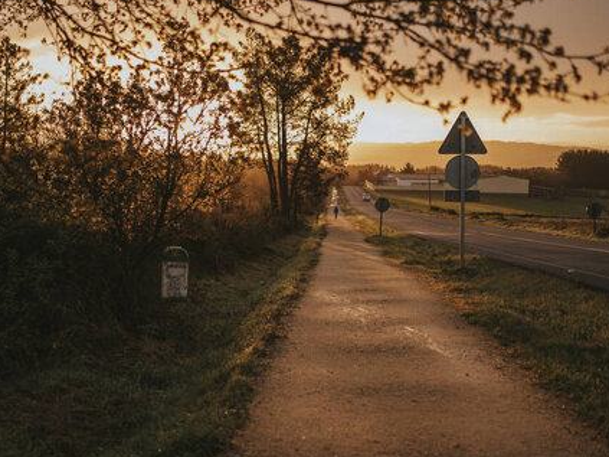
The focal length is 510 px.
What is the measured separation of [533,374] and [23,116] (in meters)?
6.35

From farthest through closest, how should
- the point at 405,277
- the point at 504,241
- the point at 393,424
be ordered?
1. the point at 504,241
2. the point at 405,277
3. the point at 393,424

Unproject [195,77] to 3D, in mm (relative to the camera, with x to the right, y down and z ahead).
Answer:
(-1340, -1844, 6240)

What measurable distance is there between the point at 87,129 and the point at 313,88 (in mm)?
3695

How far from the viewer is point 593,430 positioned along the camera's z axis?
13.3 ft

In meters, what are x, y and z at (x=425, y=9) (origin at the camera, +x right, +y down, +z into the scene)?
(0.82, -1.48, 3.52)

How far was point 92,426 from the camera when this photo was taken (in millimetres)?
4486

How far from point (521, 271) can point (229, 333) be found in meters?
7.85

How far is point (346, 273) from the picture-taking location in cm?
1321

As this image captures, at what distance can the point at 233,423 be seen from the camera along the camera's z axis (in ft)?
13.1

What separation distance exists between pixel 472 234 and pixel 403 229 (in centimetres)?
546

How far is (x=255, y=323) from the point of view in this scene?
7717 mm

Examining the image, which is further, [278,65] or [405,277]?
[405,277]

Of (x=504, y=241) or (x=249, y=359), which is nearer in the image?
(x=249, y=359)

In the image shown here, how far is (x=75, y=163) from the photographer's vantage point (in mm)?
6184

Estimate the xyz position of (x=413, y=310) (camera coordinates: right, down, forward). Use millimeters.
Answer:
(1837, 1385, 8598)

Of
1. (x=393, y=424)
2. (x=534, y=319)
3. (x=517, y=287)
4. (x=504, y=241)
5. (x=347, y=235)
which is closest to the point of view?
(x=393, y=424)

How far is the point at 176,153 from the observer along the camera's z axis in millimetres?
7120

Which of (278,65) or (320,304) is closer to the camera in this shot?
(278,65)

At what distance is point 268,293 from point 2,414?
257 inches

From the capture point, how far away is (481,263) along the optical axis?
46.0 ft

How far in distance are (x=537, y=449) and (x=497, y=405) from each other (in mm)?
835

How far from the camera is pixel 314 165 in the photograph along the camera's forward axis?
106 ft
